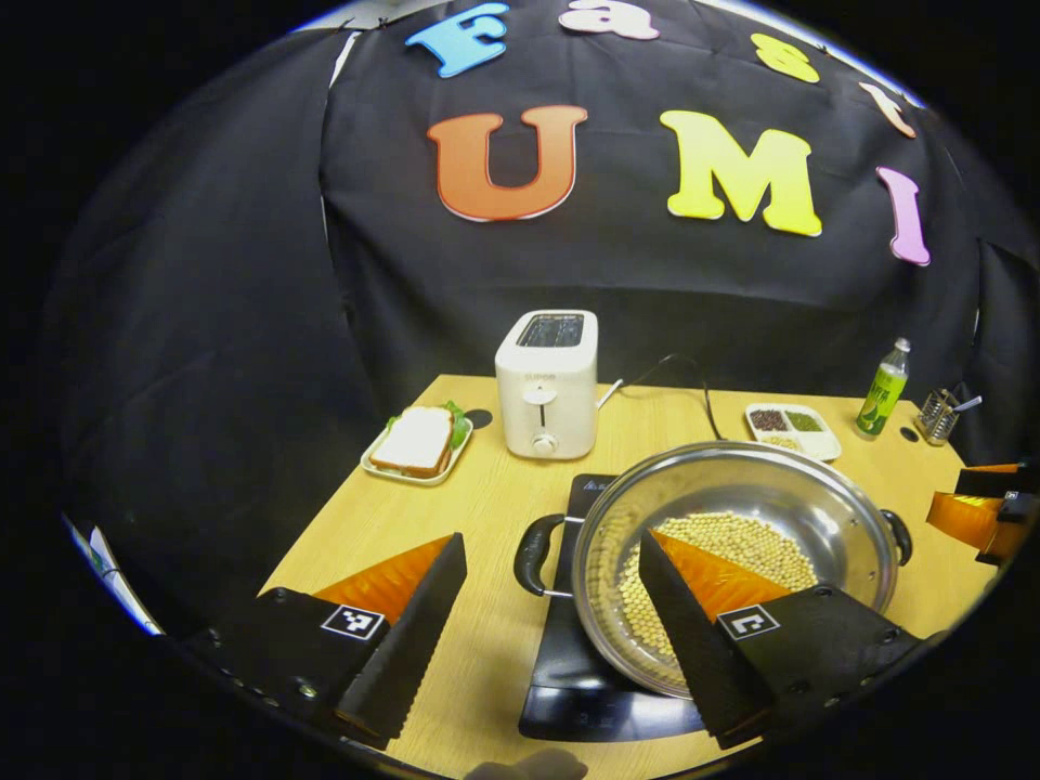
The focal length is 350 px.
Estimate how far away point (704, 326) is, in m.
0.600
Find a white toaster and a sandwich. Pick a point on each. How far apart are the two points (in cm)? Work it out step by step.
White toaster: at (547, 385), depth ≈ 38.7 cm
Sandwich: at (415, 442), depth ≈ 42.0 cm
Offset in the image plane ≈ 19.3 cm
Depth offset = 42.0 - 38.7 = 3.3 cm
Distance = √(offset in the image plane² + depth offset²) = √(19.3² + 3.3²) = 19.6 cm
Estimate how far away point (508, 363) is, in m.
0.387
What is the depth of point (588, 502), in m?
0.329
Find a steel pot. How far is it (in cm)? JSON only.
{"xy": [791, 493], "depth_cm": 27.4}
